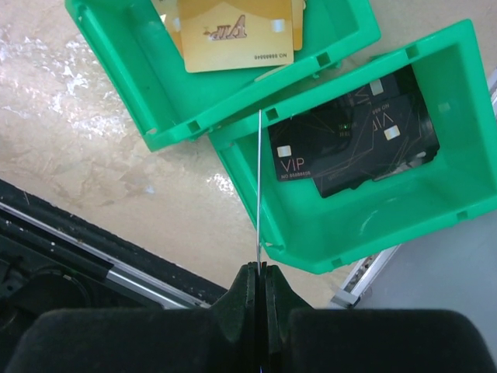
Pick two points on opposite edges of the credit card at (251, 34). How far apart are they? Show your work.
Actual span ≈ 8.6 cm
Opposite edges: (181, 36), (292, 33)
Apparent span = sqrt((292 - 181)^2 + (36 - 33)^2) = 111 px
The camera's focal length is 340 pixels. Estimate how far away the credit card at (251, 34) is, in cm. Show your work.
Depth = focal length * actual span / apparent span = 340 * 8.6 / 111 = 26.3 cm
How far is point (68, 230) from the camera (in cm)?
33.7
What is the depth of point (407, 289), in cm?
31.6
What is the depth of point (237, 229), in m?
0.326
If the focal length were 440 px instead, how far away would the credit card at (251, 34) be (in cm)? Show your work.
Depth = focal length * actual span / apparent span = 440 * 8.6 / 111 = 34.1 cm
